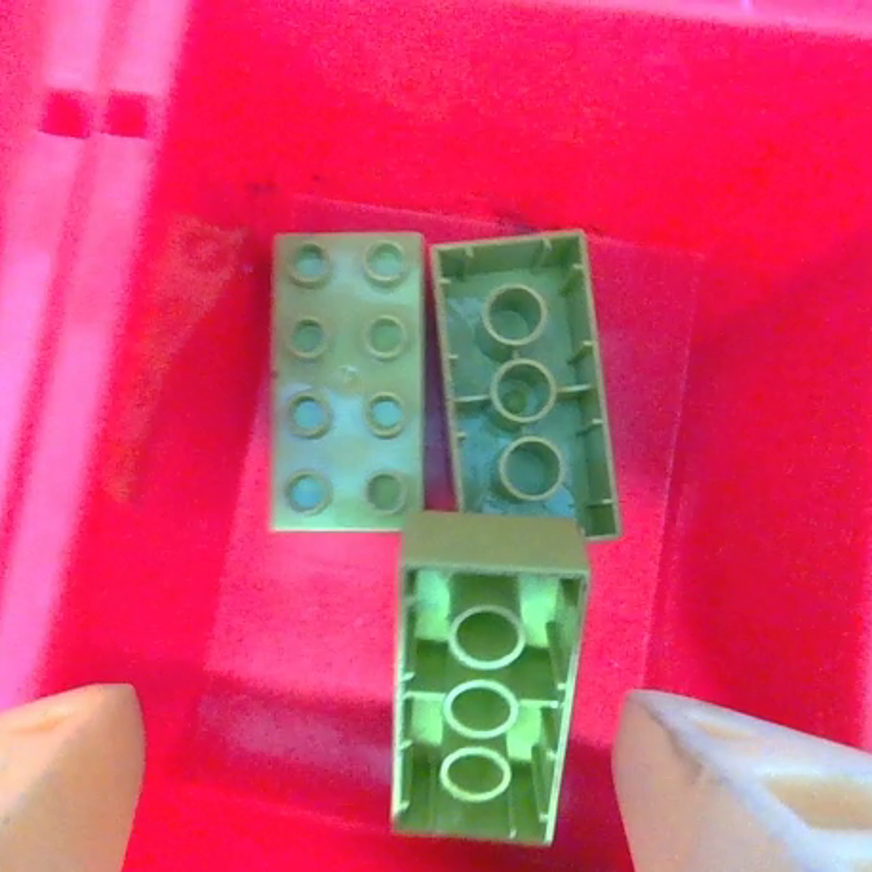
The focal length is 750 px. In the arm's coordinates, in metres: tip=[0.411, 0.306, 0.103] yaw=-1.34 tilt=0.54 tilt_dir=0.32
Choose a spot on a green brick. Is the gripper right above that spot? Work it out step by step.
Green brick: at (495, 585)
Going straight down, the gripper lands at: (393, 658)
Gap right in the image ≈ 0.018 m
Gap up in the image ≈ 0.013 m
Image right, in the arm's axes = (cos(yaw), sin(yaw)) = (cos(-1.34), sin(-1.34)) = (0.229, -0.973)
Image up, in the arm's axes = (-sin(yaw), cos(yaw)) = (0.973, 0.229)
Move = gap right · image right + gap up · image up = 0.018 · (0.229, -0.973) + 0.013 · (0.973, 0.229) = (0.017, -0.015) m
Target = tip + move = (0.411, 0.306) + (0.017, -0.015) = (0.428, 0.291) m
Length of the move = √(0.017² + (-0.015)²) = 0.023 m
Lined up (within 0.02 m)? 0.023 ≥ 0.02, so no
